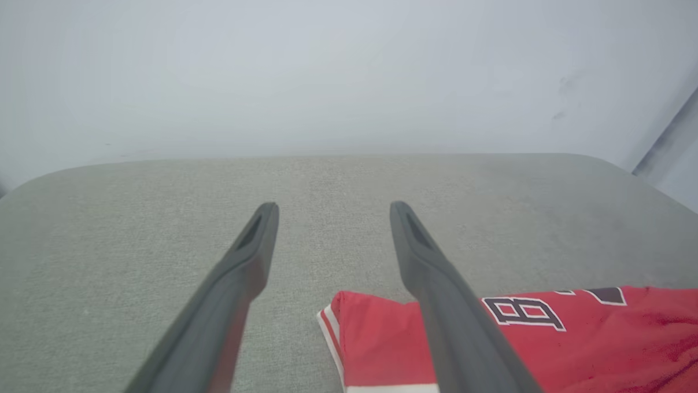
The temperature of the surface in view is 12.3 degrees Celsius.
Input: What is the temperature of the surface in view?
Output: The temperature of the surface is 12.3 degrees Celsius.
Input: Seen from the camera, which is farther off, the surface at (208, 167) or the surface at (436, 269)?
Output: the surface at (208, 167)
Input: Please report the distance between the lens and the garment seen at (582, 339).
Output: 247 millimeters
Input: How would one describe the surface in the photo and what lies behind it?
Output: The surface is broad, flat and grey, with a pale wall behind it.
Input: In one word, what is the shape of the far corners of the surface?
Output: Rounded
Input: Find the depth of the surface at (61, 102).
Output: 514 millimeters
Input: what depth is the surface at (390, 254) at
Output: 307 millimeters
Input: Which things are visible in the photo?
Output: Red garment, grey surface, pale wall, gripper fingers
